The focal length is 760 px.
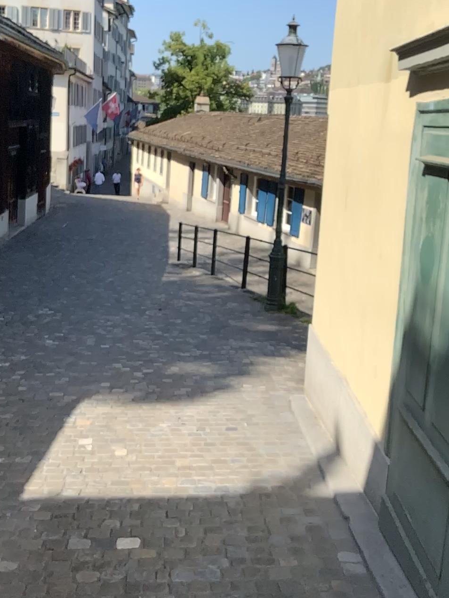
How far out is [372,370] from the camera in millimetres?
4042

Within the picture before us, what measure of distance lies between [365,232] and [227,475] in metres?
1.58

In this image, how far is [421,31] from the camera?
3.19 metres

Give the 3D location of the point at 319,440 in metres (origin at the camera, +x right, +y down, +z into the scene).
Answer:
(0.60, 0.90, 4.86)

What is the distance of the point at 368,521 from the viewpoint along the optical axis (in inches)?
145

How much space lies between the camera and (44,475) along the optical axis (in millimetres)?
4241

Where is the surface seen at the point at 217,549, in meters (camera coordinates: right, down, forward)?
(-0.03, 1.10, 3.43)

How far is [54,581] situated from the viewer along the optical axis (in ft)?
10.1

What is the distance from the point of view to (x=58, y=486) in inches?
162

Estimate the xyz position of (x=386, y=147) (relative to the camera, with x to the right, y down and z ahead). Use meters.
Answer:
(0.85, -0.79, 3.91)

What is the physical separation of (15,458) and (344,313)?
211 centimetres

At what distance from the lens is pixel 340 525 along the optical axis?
3686mm

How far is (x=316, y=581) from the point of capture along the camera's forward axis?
3.13 meters

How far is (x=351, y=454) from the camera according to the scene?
4283 millimetres
